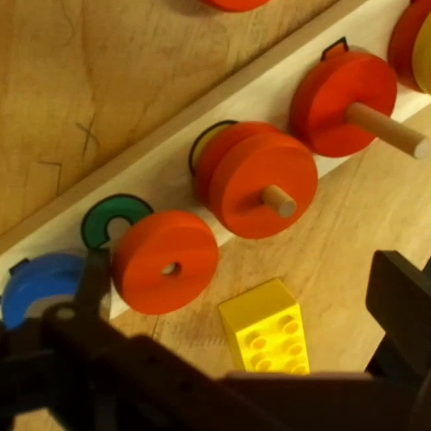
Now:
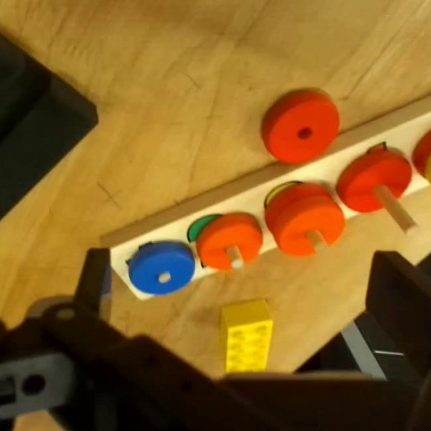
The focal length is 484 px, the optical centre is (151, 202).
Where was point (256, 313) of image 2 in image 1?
[272, 301]
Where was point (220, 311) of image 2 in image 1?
[218, 312]
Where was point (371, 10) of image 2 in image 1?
out of view
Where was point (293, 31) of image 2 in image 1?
out of view
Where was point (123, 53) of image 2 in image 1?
out of view
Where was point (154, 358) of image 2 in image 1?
on the gripper
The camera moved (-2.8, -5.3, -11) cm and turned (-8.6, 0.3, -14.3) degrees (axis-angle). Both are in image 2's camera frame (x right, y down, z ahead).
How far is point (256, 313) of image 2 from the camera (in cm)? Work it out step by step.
Match in image 1: (272, 301)
Lens distortion: small
Corrected for the turn = (272, 301) rotated by (8.6, -0.3, 14.3) degrees = (248, 253)
Disparity in y = 253 - 313 = -60 px
Pixels from centre = 253 - 202 = 51 px
Depth = (focal length × move down - pixels from centre × move ahead) / disparity = (484 × (-5.3) - 51 × (-11)) / (-60) = (-2565.2 - (-561)) / (-60) = -2004.2 / (-60) = 33.4 cm
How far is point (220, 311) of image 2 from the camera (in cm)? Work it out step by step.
Match in image 1: (218, 312)
Lens distortion: small
Corrected for the turn = (218, 312) rotated by (8.6, -0.3, 14.3) degrees = (194, 251)
Disparity in y = 251 - 311 = -60 px
Pixels from centre = 251 - 202 = 49 px
Depth = (focal length × move down - pixels from centre × move ahead) / disparity = (484 × (-5.3) - 49 × (-11)) / (-60) = (-2565.2 - (-539)) / (-60) = -2026.2 / (-60) = 33.8 cm
